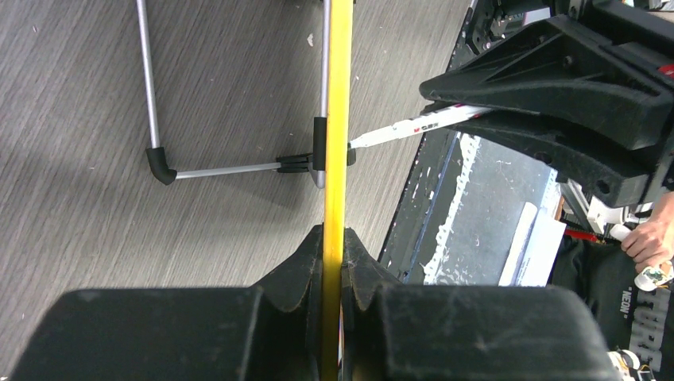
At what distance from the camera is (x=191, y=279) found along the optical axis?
25.8cm

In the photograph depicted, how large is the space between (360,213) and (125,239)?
0.221m

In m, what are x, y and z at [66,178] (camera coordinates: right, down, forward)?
(-0.158, -0.009, 0.199)

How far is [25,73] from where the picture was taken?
0.180m

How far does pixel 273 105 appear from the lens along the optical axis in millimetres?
280

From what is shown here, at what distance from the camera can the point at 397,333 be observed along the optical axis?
32 millimetres

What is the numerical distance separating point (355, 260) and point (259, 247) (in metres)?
0.207

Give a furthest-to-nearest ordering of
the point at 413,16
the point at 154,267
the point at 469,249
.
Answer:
the point at 469,249 → the point at 413,16 → the point at 154,267

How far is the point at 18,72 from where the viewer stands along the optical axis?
0.179 m

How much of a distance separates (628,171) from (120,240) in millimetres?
285

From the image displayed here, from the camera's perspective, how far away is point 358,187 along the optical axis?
363 mm

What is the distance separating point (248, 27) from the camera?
0.843ft

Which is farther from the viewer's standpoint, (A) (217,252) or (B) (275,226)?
(B) (275,226)

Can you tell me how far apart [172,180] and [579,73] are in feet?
0.821

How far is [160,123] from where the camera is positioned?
0.747ft

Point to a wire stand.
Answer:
(231, 168)

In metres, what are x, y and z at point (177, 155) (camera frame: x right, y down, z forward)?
(-0.110, -0.026, 0.238)

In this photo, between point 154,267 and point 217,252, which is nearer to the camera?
point 154,267
